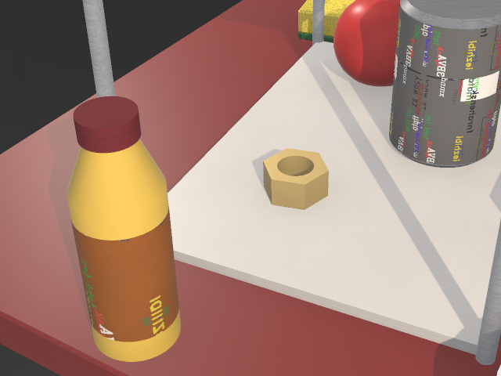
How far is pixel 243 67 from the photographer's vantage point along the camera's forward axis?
2.374ft

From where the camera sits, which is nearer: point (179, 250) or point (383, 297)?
point (383, 297)

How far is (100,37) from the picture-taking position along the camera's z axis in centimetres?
44.2

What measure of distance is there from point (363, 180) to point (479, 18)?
0.425 feet

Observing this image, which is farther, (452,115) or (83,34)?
(83,34)

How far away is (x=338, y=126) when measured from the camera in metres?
0.626

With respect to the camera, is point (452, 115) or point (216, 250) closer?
point (216, 250)

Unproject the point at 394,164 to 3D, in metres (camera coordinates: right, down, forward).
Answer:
(0.100, -0.016, 0.582)

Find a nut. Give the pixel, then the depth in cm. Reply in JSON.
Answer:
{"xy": [295, 186], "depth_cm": 53.3}

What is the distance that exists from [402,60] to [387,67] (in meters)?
0.084

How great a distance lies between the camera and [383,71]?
2.097 ft

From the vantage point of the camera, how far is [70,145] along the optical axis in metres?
0.627

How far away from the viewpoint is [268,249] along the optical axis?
51.0 centimetres

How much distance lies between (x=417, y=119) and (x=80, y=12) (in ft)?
8.816

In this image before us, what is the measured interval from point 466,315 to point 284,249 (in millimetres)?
115

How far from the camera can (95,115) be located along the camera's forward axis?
1.259ft

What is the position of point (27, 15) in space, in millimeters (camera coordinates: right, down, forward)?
(-822, -635, 3069)

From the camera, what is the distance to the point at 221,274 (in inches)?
19.80
